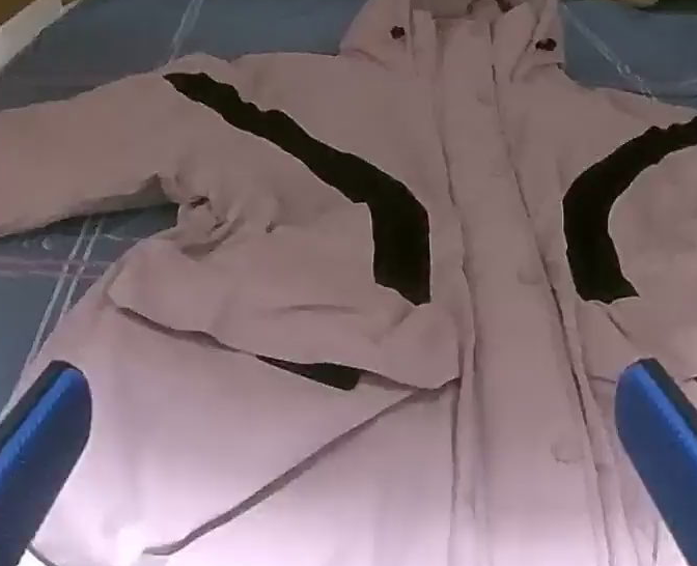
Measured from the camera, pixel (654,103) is 65.6 cm away.
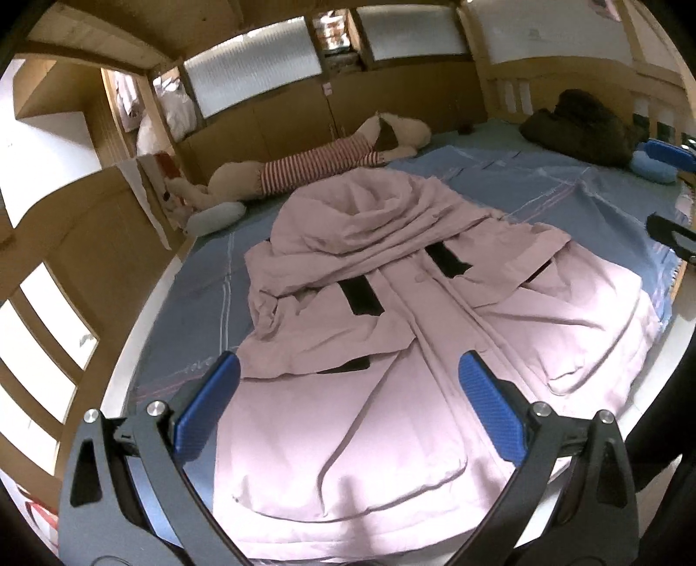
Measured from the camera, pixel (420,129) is 105.3 cm away.
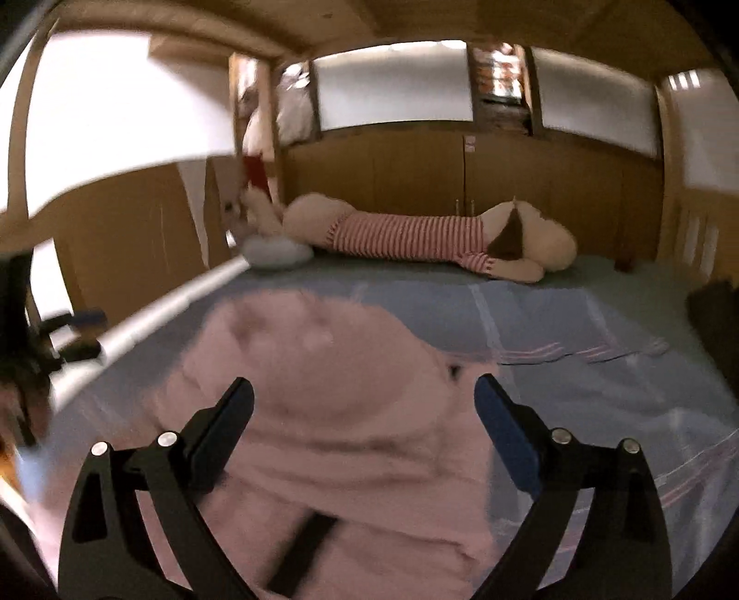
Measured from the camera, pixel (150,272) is 66.0 cm away.
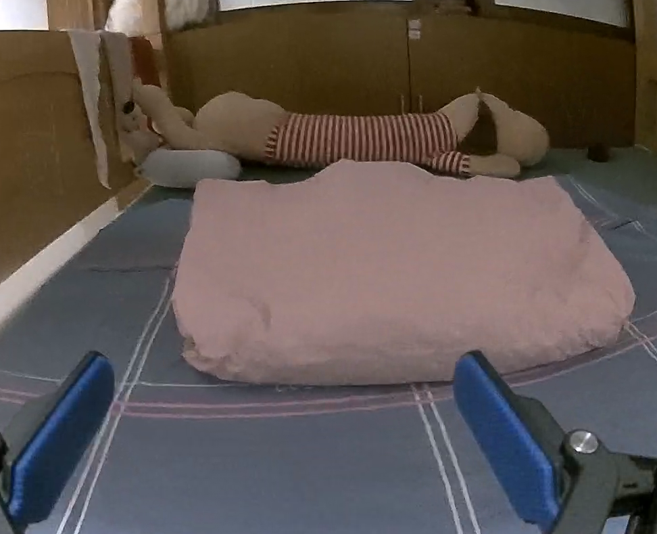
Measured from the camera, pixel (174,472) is 30.1 cm away.
